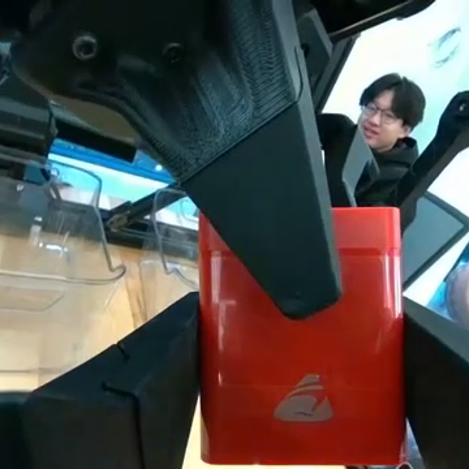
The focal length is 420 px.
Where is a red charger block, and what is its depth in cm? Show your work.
Location: (305, 397)
Opposite edges: (201, 338), (401, 335)
Size in the image = √((401 − 201)² + (338 − 335)²) = 200 px
Actual size ≈ 4.2 cm
Distance = focal length × actual size / size in the image = 420 × 4.2 / 200 = 8.8 cm
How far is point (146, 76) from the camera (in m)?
0.087
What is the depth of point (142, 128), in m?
0.086
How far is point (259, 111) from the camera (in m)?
0.078
